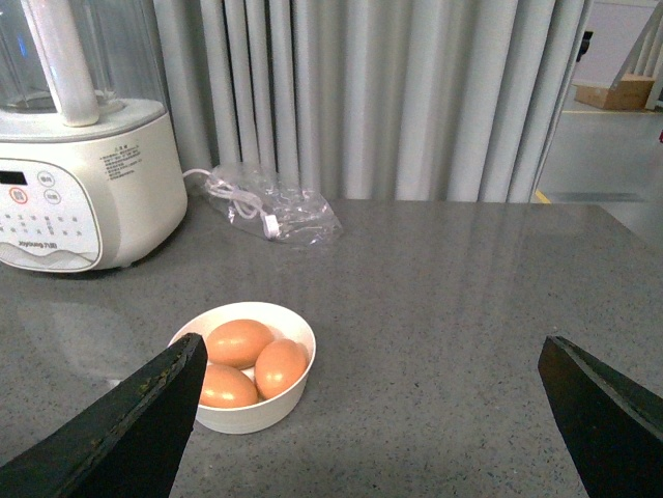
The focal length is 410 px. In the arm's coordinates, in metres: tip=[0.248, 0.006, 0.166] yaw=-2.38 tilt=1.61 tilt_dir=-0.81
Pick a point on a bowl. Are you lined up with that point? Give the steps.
Bowl: at (284, 322)
Going straight down, the gripper lands: below the image
Error right in the image: about -0.058 m
Error up in the image: about 0.226 m
Image right, in the arm's axes = (cos(yaw), sin(yaw)) = (cos(-2.38), sin(-2.38)) = (-0.724, -0.690)
Image up, in the arm's axes = (-sin(yaw), cos(yaw)) = (0.690, -0.724)
Move = error right * image right + error up * image up = -0.058 * (-0.724, -0.690) + 0.226 * (0.690, -0.724) = (0.198, -0.124) m
Target = tip + move = (0.248, 0.006) + (0.198, -0.124) = (0.446, -0.118) m
Length of the move = sqrt(0.198^2 + (-0.124)^2) = 0.234 m
Lined up (within 0.02 m)? 0.234 >= 0.02, so no
